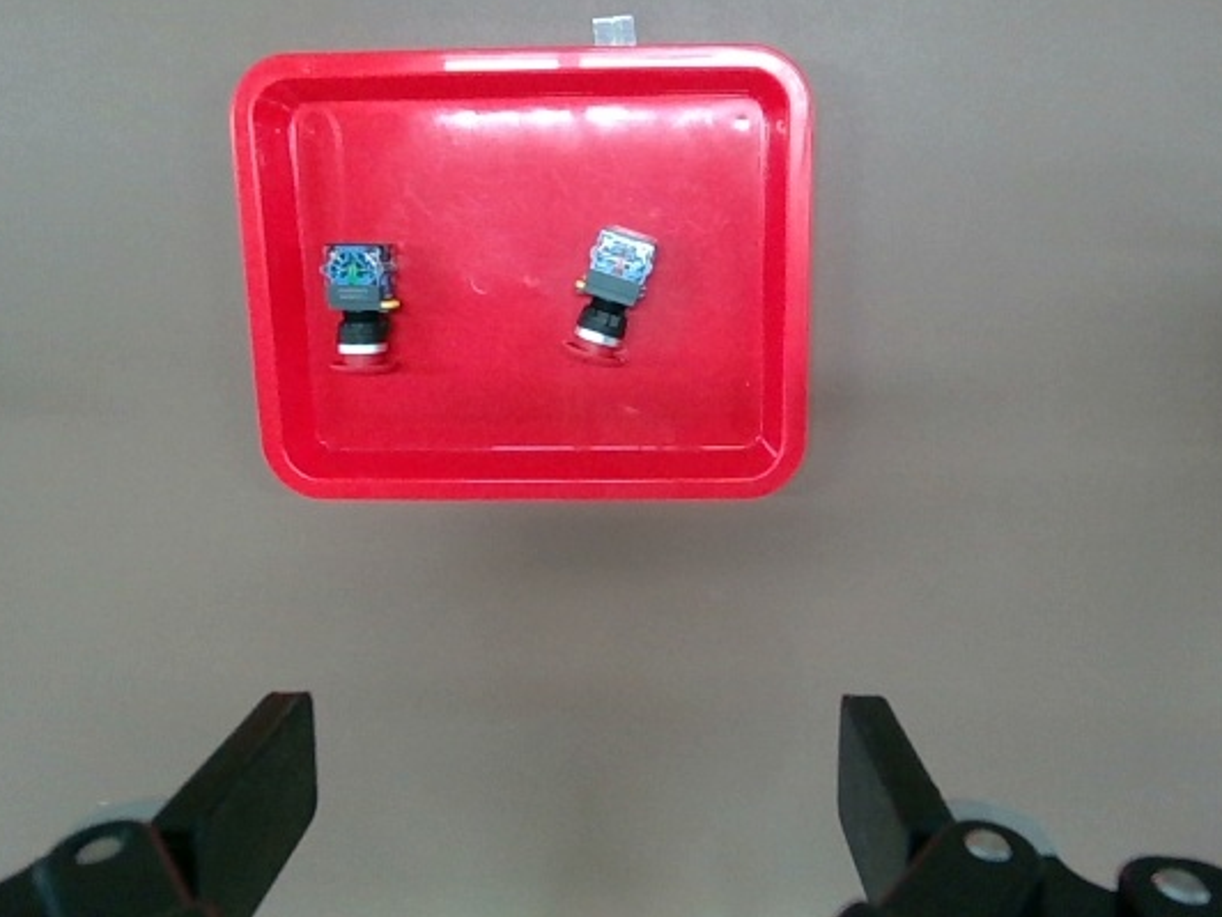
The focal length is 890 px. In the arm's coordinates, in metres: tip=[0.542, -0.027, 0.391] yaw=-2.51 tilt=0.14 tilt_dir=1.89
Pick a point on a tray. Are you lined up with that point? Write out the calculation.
Tray: pixel (540, 479)
Where the gripper would land: (647, 337)
Offset right in the picture ~ -0.065 m
Offset up in the picture ~ -0.082 m
Picture right, in the arm's axes = (cos(yaw), sin(yaw)) = (cos(-2.51), sin(-2.51)) = (-0.807, -0.590)
Picture up, in the arm's axes = (-sin(yaw), cos(yaw)) = (0.590, -0.807)
Move = offset right * picture right + offset up * picture up = -0.065 * (-0.807, -0.590) + (-0.082) * (0.590, -0.807) = (0.004, 0.105) m
Target = tip + move = (0.542, -0.027) + (0.004, 0.105) = (0.546, 0.078) m
Distance to move = sqrt(0.004**2 + 0.105**2) = 0.105 m
Lined up (within 0.02 m)? 0.105 >= 0.02, so no
